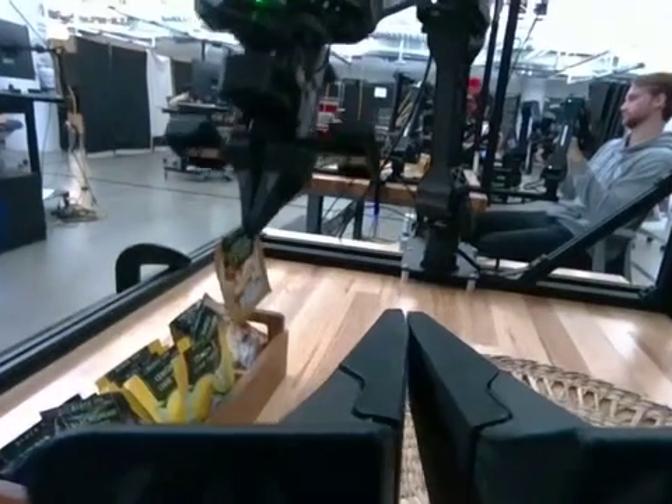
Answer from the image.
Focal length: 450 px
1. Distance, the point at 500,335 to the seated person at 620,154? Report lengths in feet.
5.4 feet
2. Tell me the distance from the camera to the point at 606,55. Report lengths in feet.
11.4 feet
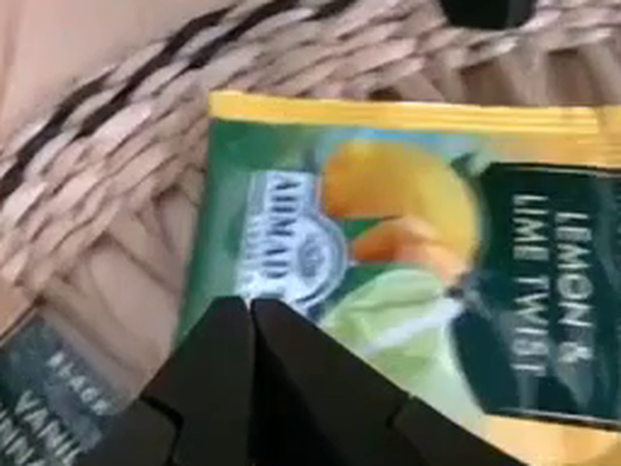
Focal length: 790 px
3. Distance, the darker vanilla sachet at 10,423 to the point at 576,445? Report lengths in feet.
0.3 feet
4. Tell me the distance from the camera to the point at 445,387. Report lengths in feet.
0.4 feet
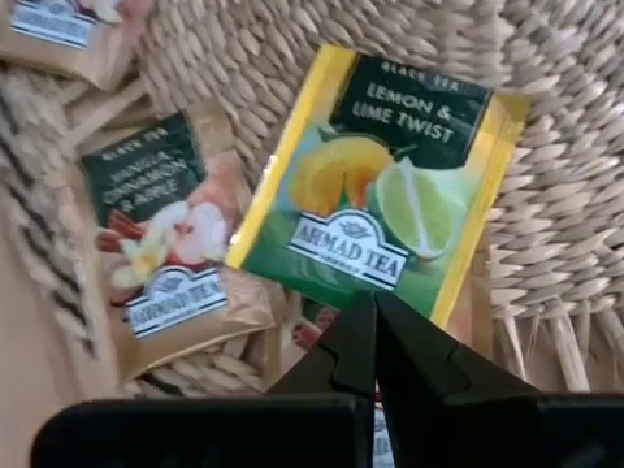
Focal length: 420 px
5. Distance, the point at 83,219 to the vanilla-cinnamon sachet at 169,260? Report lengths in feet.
0.1 feet
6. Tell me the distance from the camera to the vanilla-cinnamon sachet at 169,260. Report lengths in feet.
0.4 feet
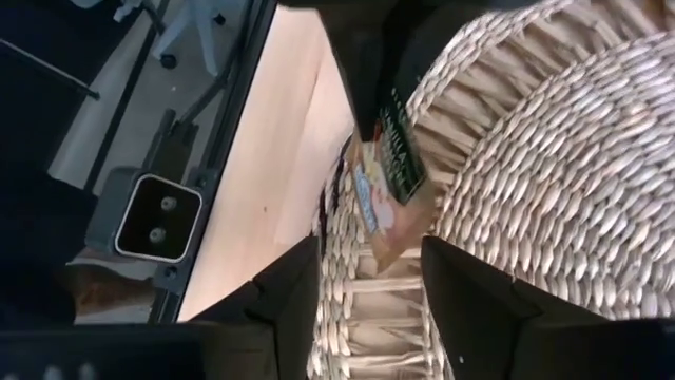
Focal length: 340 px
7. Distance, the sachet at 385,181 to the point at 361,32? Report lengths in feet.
0.2 feet
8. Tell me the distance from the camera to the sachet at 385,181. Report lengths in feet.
0.4 feet
